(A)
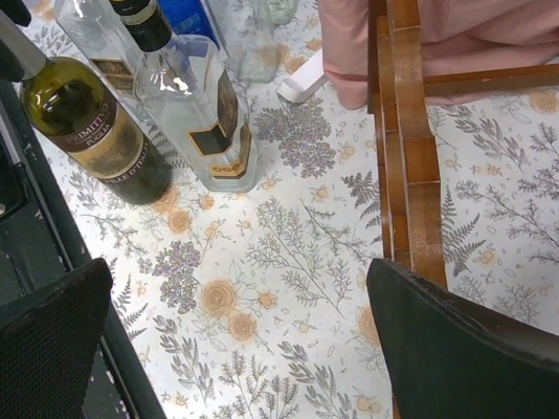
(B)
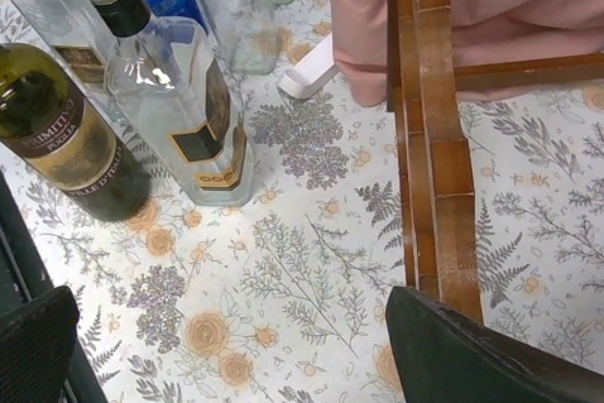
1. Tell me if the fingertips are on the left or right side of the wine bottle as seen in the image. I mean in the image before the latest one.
Right
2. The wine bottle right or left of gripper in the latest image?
Left
